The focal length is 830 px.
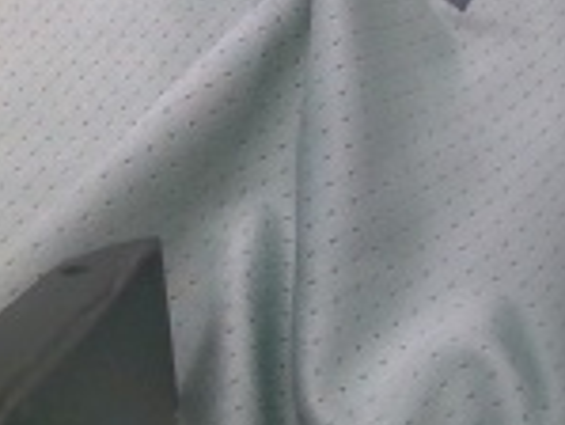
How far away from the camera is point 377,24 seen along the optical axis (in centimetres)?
10.7

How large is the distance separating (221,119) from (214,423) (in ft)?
0.119

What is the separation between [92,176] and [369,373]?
0.135 feet

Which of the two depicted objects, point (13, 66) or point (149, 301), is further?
point (13, 66)

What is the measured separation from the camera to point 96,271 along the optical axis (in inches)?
3.46

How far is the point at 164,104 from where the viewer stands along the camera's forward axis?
0.104 metres

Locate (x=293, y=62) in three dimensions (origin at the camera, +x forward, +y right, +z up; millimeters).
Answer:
(108, 2, 19)

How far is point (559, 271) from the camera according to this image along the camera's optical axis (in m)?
0.089

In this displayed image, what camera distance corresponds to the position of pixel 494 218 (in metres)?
0.095

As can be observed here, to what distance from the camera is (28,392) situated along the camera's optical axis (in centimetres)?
6.9

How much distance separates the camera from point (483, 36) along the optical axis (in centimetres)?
11.2

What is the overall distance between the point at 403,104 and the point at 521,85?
0.054 feet

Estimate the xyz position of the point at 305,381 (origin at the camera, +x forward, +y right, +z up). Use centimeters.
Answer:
(8.7, 0.3, -1.8)

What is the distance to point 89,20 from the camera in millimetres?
130

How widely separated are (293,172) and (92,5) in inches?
1.92

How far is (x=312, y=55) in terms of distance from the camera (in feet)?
0.342

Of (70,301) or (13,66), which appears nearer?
(70,301)

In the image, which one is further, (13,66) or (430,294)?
(13,66)

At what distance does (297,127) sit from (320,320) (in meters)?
0.026

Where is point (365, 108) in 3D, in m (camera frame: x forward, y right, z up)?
(0.099, 0.010, 0.013)

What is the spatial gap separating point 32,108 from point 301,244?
0.048 meters
